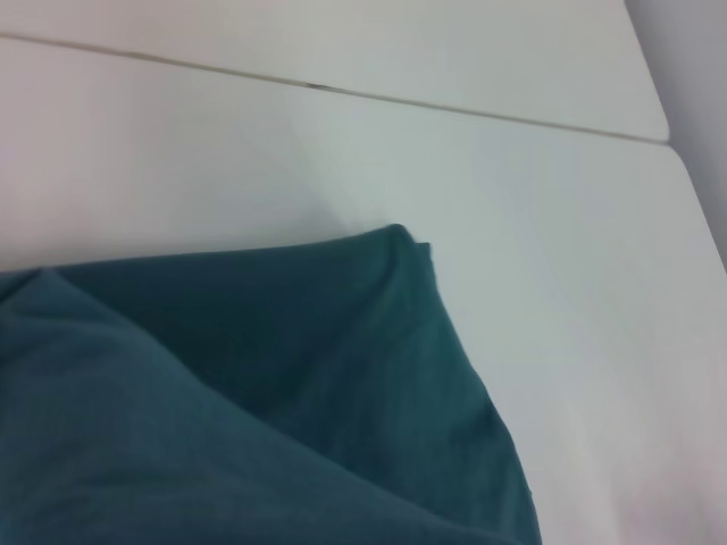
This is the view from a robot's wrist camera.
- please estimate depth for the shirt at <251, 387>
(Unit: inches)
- I'd estimate 12.4 in.
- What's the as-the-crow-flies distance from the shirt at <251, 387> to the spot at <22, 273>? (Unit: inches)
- The distance is about 4.2 in.
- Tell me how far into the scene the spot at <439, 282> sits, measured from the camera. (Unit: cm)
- I'd say 42.2 cm.
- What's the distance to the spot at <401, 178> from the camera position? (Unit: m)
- The camera is 0.432 m from the spot at <401, 178>.
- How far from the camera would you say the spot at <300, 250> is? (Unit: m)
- 0.360 m, roughly.
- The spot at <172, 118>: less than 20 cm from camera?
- No
